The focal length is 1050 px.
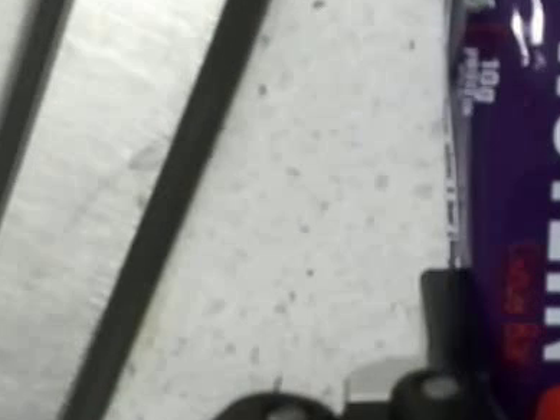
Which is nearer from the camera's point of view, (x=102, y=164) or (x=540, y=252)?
(x=540, y=252)

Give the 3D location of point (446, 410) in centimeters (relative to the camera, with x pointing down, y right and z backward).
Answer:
(2.3, 2.0, -12.1)

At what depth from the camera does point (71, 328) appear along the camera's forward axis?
189 mm

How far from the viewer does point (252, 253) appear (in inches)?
7.33

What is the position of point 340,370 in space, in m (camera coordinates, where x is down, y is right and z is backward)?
(0.028, 0.011, -0.186)

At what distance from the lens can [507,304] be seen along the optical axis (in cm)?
14.7

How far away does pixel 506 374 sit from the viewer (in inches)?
5.86

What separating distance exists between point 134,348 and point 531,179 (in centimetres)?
8.3

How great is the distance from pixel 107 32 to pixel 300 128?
37 mm

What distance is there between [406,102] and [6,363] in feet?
0.276

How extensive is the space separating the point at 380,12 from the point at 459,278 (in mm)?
50

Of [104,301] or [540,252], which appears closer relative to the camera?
[540,252]

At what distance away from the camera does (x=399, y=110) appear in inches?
7.08

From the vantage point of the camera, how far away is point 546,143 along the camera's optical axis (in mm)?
140

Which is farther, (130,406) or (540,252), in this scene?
(130,406)

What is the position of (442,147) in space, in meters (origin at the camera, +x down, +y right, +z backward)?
(-0.011, 0.028, -0.179)

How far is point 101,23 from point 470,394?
0.096 meters

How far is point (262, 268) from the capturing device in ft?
0.611

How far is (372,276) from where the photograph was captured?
0.601 ft

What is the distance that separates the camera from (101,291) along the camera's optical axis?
188 mm

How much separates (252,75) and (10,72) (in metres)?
0.043
